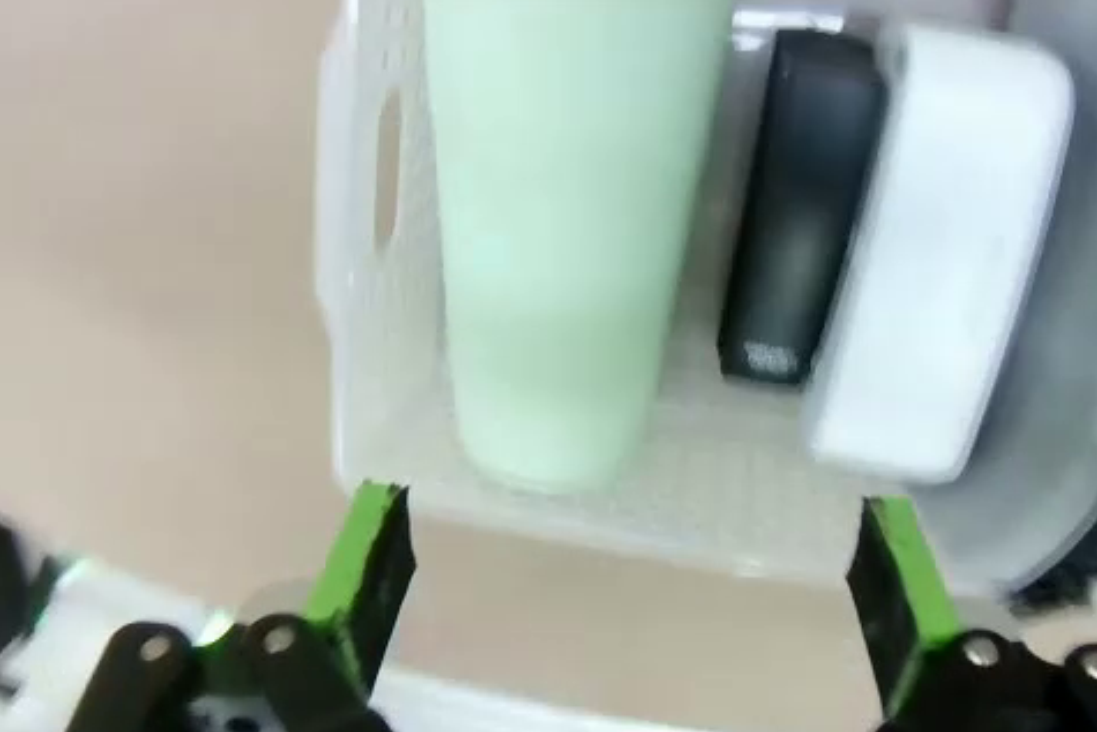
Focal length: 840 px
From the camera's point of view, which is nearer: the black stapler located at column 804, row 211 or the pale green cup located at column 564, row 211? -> The pale green cup is closer.
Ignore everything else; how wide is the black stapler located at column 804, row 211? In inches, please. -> My estimate is 1.3 in.
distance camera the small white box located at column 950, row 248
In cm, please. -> Approximately 21.4 cm.
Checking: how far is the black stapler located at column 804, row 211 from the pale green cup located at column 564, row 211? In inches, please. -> Roughly 2.9 in.
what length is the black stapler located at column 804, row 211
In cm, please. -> Best guess, 10.8 cm.
